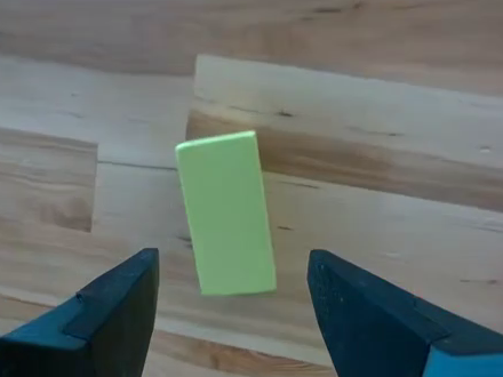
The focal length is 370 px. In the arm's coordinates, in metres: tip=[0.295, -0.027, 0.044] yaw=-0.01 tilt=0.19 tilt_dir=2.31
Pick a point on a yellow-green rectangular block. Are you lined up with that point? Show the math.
Yellow-green rectangular block: at (226, 214)
Spot straight below the gripper: (244, 234)
Error right in the picture ~ -0.006 m
Error up in the picture ~ 0.007 m
Picture right, in the arm's axes = (cos(yaw), sin(yaw)) = (cos(-0.01), sin(-0.01)) = (1.000, -0.010)
Picture up, in the arm's axes = (-sin(yaw), cos(yaw)) = (0.010, 1.000)
Move = error right * picture right + error up * picture up = -0.006 * (1.000, -0.010) + 0.007 * (0.010, 1.000) = (-0.006, 0.007) m
New position = tip + move = (0.295, -0.027) + (-0.006, 0.007) = (0.289, -0.020) m
Distance to move = sqrt((-0.006)**2 + 0.007**2) = 0.009 m
Lined up (within 0.02 m)? 0.009 < 0.02, so yes
